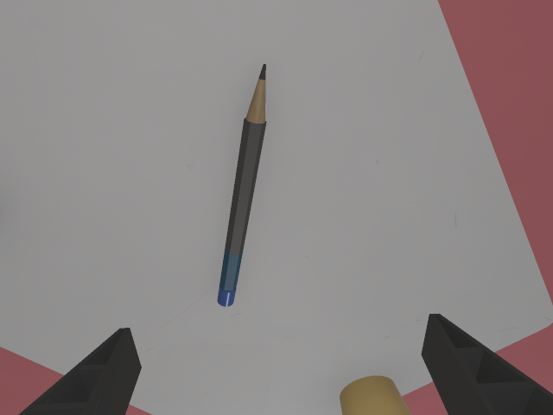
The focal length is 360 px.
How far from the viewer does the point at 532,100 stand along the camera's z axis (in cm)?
16.9

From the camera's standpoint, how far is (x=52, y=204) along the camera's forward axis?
0.166 meters

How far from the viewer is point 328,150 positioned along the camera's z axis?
16.9 centimetres

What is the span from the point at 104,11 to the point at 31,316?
171 millimetres

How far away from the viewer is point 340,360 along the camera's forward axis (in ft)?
0.874

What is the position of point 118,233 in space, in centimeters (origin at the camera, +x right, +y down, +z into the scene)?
(-7.9, 1.3, 18.0)

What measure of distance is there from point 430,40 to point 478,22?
20 mm

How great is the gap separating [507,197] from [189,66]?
181mm

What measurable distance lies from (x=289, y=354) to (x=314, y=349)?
0.018 metres

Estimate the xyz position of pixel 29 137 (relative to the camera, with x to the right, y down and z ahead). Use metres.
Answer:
(-0.103, -0.029, 0.148)

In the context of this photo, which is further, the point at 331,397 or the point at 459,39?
the point at 331,397

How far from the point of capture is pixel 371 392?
0.271 meters

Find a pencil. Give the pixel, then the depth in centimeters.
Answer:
(243, 191), 16.5 centimeters

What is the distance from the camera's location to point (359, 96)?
0.157 m

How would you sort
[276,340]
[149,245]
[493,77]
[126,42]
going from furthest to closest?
[276,340], [149,245], [493,77], [126,42]

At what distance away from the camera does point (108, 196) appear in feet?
0.550

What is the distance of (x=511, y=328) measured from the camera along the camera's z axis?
0.892 feet

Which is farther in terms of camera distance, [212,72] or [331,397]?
[331,397]
